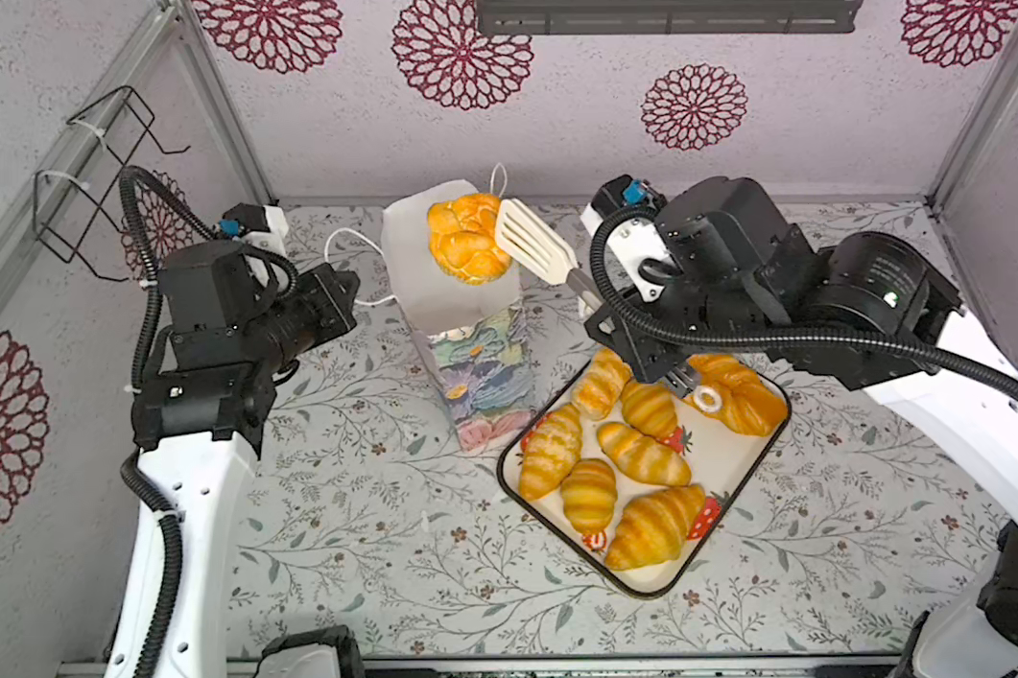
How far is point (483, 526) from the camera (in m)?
0.886
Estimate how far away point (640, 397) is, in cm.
94.9
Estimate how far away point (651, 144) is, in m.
1.211
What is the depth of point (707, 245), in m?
0.434
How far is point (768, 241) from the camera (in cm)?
43.0
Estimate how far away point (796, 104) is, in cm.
114.6
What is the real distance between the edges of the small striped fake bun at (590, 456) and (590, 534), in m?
0.092
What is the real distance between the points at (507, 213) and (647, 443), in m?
0.422
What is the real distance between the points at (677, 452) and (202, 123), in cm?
86.5
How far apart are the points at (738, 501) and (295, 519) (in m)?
0.557
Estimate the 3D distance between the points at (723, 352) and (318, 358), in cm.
73.0
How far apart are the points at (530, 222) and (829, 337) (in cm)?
31.0
